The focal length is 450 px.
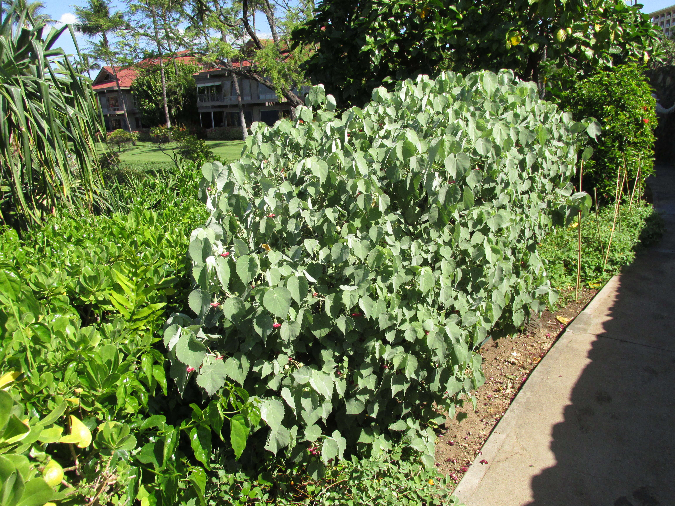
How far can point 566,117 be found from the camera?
3727 mm

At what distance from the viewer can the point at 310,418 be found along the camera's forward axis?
2008 mm

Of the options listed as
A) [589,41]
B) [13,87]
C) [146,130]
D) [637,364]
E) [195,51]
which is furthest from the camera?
[146,130]

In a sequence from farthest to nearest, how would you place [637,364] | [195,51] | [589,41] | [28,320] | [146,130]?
[146,130] → [195,51] → [589,41] → [637,364] → [28,320]

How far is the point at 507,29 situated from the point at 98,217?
4983 mm

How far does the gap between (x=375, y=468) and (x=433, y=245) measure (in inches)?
47.1

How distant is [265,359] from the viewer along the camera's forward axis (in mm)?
2113

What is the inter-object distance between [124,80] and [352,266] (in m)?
64.1

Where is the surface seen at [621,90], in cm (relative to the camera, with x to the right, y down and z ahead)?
(384, -220, 611)

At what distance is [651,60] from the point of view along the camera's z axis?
26.8 feet

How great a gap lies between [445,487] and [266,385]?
1207 mm

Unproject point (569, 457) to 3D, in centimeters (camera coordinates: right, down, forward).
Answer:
(137, 121, 267)

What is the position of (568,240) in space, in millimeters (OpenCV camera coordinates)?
(2803, -147, 5496)

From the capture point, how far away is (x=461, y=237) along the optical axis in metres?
2.55

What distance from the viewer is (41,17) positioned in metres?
5.21

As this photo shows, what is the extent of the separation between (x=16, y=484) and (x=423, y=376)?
1.72 m

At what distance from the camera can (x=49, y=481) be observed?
139 cm

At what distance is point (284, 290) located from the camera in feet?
6.03

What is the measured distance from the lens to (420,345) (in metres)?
2.27

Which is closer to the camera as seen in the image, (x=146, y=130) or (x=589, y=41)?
(x=589, y=41)

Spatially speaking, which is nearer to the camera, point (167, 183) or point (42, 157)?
point (42, 157)

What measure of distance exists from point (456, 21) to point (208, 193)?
4787 mm

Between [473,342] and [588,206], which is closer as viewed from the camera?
[473,342]
